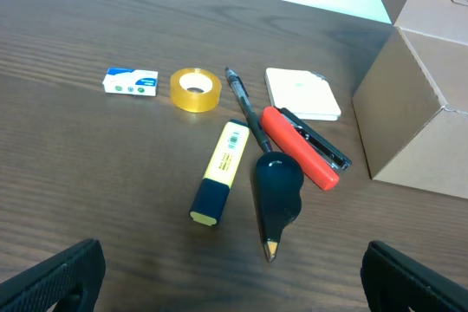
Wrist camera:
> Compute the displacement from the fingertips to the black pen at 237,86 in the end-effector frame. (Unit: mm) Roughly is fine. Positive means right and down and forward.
(8, -1, 261)
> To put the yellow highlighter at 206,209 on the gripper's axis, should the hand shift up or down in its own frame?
down
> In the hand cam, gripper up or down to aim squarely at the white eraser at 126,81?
up
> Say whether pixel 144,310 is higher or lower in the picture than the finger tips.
lower
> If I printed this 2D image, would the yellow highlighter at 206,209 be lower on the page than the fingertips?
no
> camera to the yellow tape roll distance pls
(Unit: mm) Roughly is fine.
312
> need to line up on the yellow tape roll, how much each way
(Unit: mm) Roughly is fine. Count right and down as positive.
(-39, -7)
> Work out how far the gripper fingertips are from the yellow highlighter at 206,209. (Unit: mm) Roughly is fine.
123
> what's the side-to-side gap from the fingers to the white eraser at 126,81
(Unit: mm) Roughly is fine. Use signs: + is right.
-109
